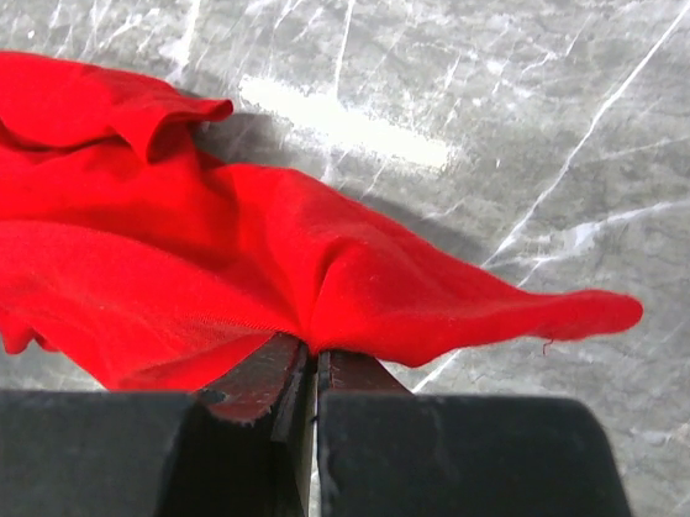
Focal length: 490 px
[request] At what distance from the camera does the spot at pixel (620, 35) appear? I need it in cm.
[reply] 22.7 centimeters from the camera.
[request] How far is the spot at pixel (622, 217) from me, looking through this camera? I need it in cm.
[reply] 23.5 centimeters, roughly.
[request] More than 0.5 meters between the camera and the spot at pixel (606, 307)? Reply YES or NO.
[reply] NO.
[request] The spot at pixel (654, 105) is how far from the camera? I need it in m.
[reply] Roughly 0.225 meters from the viewpoint.
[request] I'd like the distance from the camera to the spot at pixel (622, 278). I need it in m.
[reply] The camera is 0.237 meters from the spot at pixel (622, 278).
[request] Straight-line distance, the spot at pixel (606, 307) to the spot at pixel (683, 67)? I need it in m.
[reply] Close to 0.116 meters.
